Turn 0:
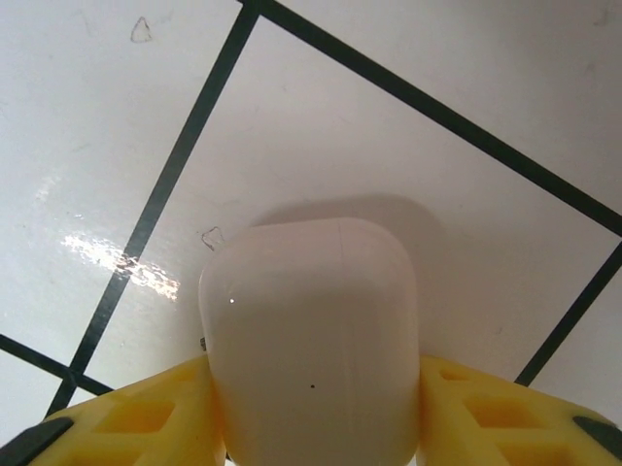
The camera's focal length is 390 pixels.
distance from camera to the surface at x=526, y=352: 3.7 in.
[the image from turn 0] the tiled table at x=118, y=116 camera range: 3.3 in.
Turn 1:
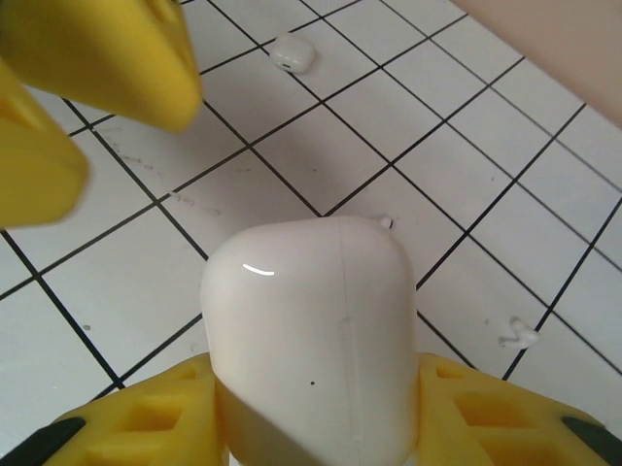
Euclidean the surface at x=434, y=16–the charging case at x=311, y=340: 22.5 in.
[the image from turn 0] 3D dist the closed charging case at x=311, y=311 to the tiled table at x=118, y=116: 2.3 in.
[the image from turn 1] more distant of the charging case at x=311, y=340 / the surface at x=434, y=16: The surface at x=434, y=16.
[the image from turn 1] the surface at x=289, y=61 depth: 16.5 in.
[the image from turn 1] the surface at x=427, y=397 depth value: 2.7 in.
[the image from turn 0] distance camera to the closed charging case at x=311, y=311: 2.8 in.
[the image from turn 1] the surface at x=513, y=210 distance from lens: 15.4 in.
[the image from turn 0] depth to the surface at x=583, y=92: 3.2 in.
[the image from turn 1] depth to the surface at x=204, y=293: 3.1 in.
